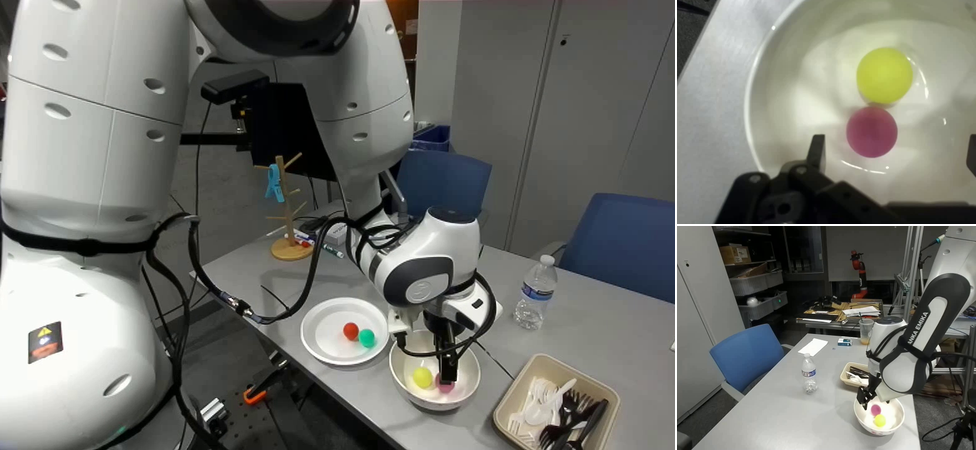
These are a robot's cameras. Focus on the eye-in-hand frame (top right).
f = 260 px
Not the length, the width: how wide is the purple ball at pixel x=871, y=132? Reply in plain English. In reality, the purple ball at pixel x=871, y=132 is 4 cm wide.
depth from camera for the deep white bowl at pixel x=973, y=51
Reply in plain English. Along the camera's viewing axis, the deep white bowl at pixel x=973, y=51 is 18 cm out.
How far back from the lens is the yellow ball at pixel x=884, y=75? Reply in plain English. The z-distance from the camera to the yellow ball at pixel x=884, y=75 is 17 cm.
